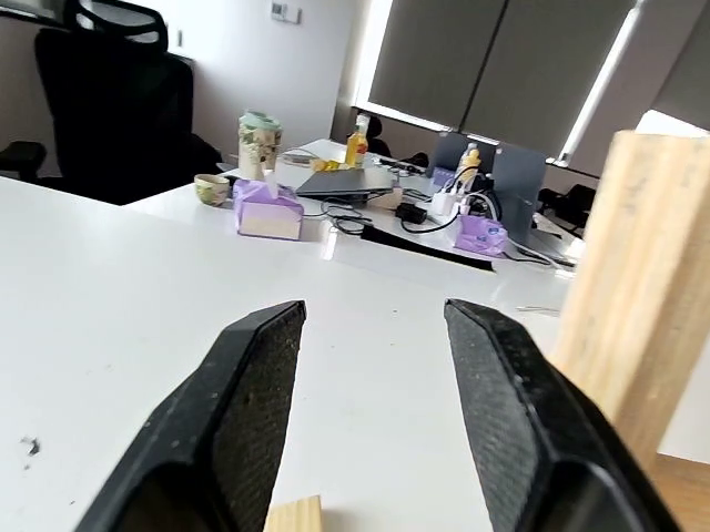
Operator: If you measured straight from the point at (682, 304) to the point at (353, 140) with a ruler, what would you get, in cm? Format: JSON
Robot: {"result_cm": 119.3}
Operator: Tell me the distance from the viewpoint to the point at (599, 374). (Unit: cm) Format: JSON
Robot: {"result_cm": 9.4}
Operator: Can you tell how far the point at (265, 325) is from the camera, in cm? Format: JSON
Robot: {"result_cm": 7.8}
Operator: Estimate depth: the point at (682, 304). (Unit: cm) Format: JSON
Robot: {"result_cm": 7.8}
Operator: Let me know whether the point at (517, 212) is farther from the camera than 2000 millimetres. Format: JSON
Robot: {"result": false}
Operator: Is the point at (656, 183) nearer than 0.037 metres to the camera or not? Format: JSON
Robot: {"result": false}
